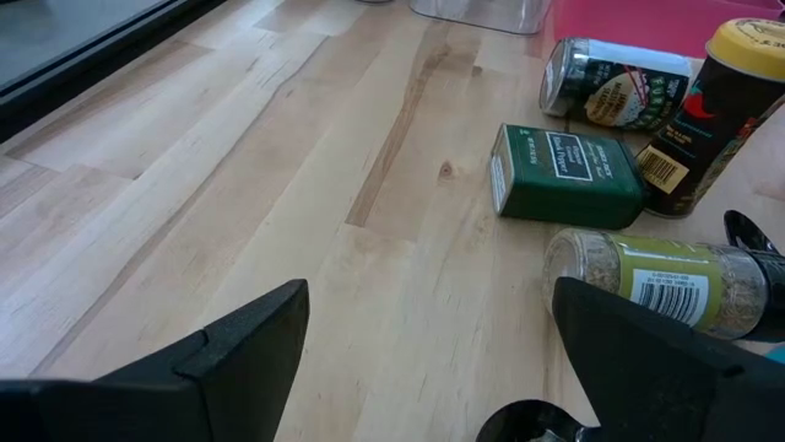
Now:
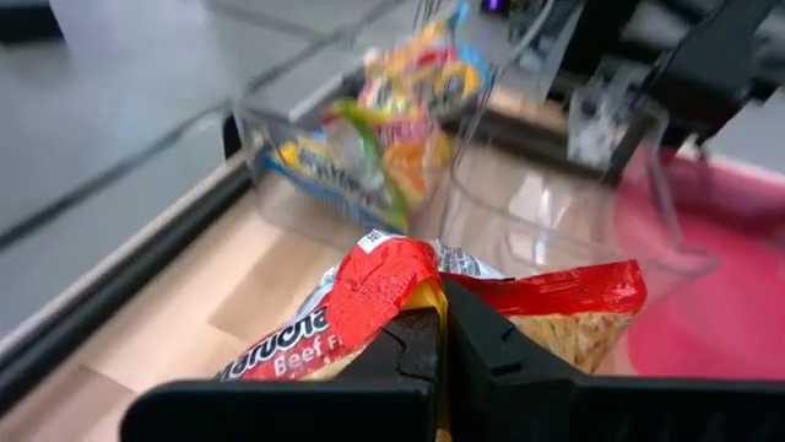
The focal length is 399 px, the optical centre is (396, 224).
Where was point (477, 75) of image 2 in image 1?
out of view
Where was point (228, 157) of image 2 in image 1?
out of view
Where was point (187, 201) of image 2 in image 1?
out of view
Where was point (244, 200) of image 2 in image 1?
out of view
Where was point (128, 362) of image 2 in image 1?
[205, 40]
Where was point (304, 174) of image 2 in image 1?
out of view
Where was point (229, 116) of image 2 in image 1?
out of view
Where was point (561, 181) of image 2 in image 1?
out of view
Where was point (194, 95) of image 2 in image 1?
hidden
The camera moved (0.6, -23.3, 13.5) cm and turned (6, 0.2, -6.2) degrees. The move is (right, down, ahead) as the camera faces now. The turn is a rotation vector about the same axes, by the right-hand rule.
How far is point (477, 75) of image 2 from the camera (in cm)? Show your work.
In image 1: out of view, so can't triangulate
Depth ≈ 38.8 cm
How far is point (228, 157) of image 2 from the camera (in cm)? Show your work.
In image 1: out of view, so can't triangulate
Depth ≈ 42.1 cm
